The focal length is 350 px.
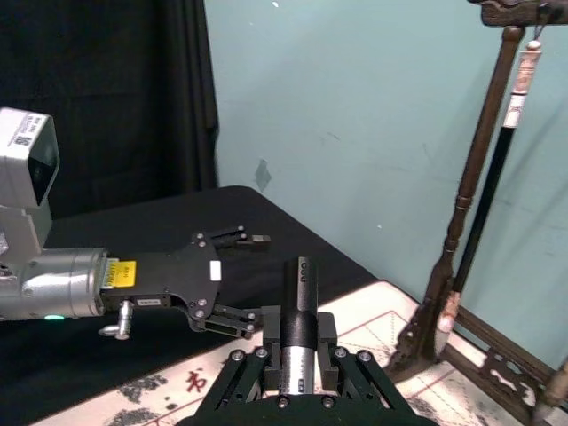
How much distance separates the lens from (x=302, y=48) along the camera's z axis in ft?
1.847

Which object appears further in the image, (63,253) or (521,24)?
(63,253)

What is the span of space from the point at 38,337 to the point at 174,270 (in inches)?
8.87

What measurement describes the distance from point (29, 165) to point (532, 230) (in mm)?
407

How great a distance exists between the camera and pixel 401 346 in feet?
1.094

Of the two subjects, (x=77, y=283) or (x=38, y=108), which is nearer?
(x=77, y=283)

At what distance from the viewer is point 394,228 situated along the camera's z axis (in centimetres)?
48.7

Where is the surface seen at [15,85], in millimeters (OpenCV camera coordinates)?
(-509, -243, 662)

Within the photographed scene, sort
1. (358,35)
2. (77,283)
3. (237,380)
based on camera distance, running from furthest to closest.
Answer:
(358,35), (77,283), (237,380)

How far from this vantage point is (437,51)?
0.385 m

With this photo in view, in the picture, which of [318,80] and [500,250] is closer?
[500,250]

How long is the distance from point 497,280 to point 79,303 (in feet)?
1.332

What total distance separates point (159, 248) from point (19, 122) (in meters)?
0.400

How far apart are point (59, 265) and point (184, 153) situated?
2.061ft

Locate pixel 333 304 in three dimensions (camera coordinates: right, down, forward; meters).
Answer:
(0.068, 0.121, 0.461)

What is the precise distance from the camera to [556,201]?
1.029 ft

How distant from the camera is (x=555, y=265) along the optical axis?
32.7 centimetres

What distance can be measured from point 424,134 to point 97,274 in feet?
1.243

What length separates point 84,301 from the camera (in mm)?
271

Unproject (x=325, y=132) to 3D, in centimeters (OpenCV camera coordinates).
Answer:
(7.0, -12.9, 56.2)

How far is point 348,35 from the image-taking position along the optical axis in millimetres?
479

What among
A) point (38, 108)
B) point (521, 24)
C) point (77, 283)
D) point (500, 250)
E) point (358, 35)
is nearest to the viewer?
point (521, 24)

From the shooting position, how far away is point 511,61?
23.0 cm
